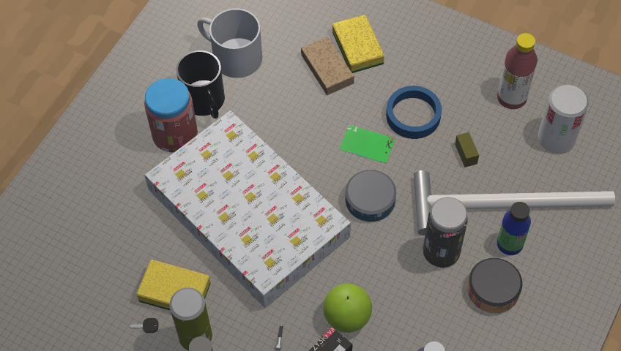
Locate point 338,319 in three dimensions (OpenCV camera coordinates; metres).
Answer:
(0.044, 0.222, 1.777)

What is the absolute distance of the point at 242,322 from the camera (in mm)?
1837

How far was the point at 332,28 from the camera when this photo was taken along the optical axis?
2112mm

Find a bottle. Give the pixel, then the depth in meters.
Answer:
(518,73), 1.944 meters

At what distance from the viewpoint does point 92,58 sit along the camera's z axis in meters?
2.934

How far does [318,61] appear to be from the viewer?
6.771 ft

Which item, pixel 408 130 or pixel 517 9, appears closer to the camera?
pixel 408 130

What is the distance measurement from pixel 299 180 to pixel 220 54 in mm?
289

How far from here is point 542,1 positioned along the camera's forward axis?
3009 mm

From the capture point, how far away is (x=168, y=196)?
74.63 inches

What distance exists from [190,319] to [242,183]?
0.968 feet

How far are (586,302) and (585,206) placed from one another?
0.172 meters

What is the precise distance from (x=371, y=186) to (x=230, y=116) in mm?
272

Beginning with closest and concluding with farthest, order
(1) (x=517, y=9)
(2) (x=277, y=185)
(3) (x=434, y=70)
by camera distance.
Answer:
1. (2) (x=277, y=185)
2. (3) (x=434, y=70)
3. (1) (x=517, y=9)

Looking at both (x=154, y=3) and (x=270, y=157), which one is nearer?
(x=270, y=157)

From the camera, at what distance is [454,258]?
1.858 meters

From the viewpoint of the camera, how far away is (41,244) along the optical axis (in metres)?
1.912

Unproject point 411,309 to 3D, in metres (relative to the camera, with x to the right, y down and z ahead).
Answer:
(0.163, 0.215, 1.845)

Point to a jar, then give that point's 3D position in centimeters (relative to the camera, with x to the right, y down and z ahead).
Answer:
(445, 232), at (20.8, 8.7, 177.4)
